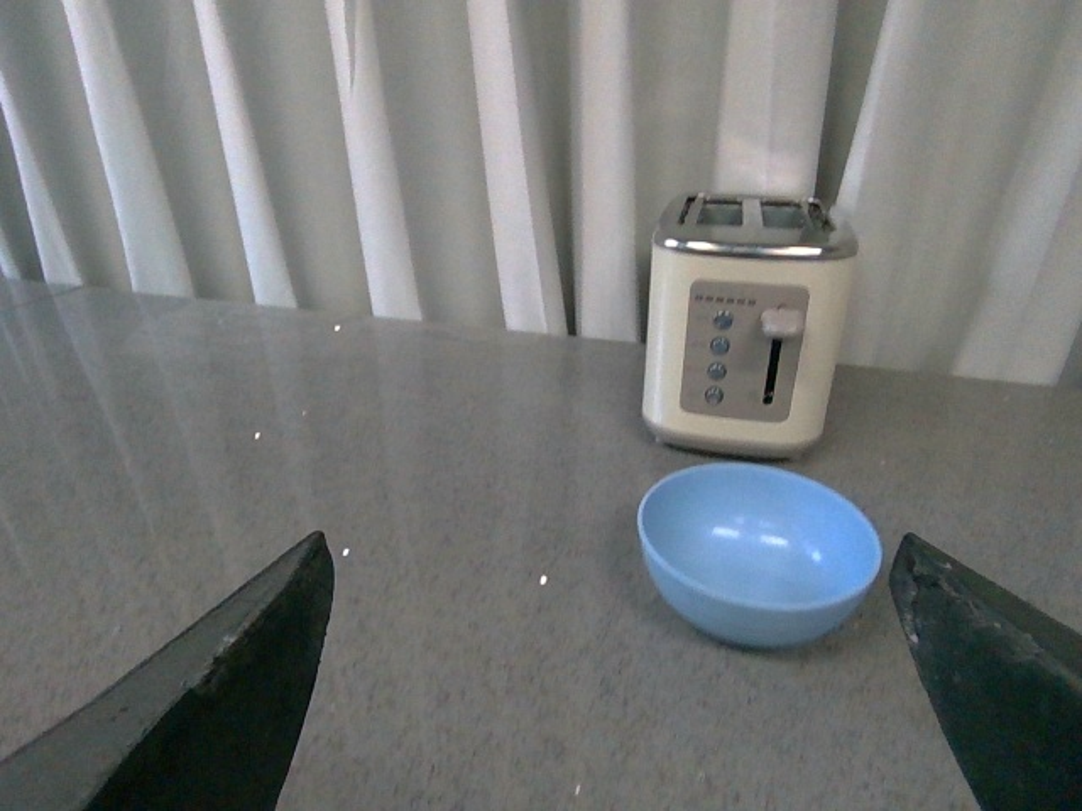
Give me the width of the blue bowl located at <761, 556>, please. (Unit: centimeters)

12.3 cm

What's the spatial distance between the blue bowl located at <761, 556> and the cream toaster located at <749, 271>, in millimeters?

204 mm

